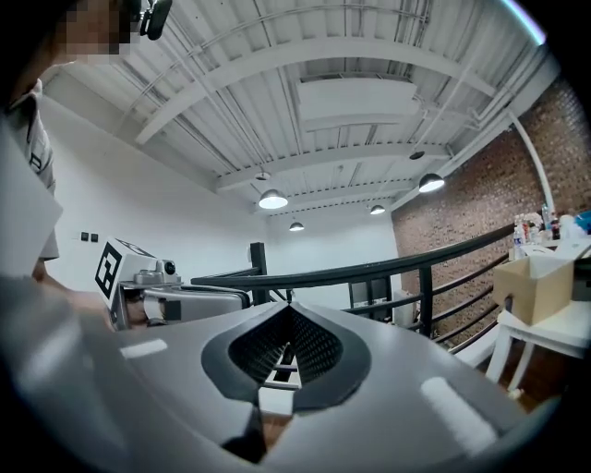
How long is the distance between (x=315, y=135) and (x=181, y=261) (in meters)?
3.12

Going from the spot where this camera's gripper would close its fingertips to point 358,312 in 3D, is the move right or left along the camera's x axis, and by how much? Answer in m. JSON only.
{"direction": "right", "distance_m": 0.346}

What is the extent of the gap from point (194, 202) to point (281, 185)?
7.473 feet

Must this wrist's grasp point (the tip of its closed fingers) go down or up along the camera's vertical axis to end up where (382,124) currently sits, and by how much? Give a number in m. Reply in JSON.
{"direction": "up", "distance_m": 1.626}

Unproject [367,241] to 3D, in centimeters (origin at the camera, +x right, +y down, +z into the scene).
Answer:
(329.7, 38.8, 566.1)

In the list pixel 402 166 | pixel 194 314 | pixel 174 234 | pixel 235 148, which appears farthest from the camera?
pixel 402 166

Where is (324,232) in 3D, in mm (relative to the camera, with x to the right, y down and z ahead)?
(1401, -16, 5991)

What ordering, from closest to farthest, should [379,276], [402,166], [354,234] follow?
[379,276], [402,166], [354,234]

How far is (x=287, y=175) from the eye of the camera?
11.074ft

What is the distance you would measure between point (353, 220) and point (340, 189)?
6.883 ft

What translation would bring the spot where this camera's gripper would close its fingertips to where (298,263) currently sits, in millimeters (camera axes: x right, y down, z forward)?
(283, 1301, 5893)

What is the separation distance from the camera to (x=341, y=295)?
5575mm

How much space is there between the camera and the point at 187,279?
1997mm

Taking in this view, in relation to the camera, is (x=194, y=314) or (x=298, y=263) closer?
(x=194, y=314)

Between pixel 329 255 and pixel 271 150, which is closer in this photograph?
pixel 271 150

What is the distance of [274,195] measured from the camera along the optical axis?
2.19 metres

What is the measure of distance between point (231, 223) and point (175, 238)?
5.469 feet

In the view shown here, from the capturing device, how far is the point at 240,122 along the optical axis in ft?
5.55

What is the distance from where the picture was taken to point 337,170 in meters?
3.31

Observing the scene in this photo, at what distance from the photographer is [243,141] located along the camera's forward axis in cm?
209.5

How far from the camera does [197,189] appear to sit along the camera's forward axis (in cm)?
240.0

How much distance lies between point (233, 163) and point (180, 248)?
6.281ft

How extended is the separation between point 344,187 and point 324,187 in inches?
27.28

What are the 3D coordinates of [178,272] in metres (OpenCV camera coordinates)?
(-1.831, 0.635, 1.849)

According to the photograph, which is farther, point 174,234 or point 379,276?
point 174,234

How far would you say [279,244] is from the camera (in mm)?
6257

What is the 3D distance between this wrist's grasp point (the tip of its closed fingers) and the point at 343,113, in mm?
2091
